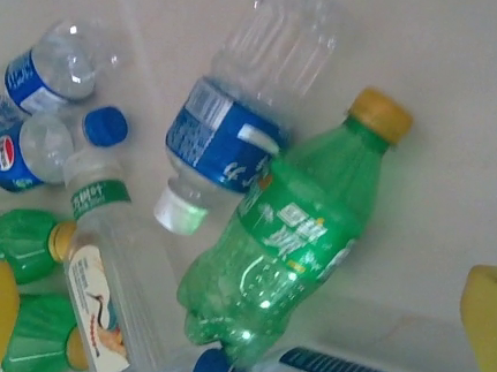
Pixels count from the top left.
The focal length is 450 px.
Hey, can you tell whether the gripper is left or right of the white cap at x=178, y=215 in this picture?
1. left
2. right
2
Is the yellow cap at x=375, y=109 positioned to the left of the end effector?
1. No
2. Yes
1
To get to the green bottle at x=298, y=222 in this view, which way must the yellow cap at x=375, y=109 slide, left or right?
1. right
2. left
2
Where is the white-capped bottle at x=233, y=121 relative to the yellow cap at x=375, y=109 in the image, left or right?
1. left
2. right
1
Looking at the frame, which way is the white-capped bottle at x=233, y=121 from the green bottle at x=298, y=222, up or down?
1. up
2. down
1
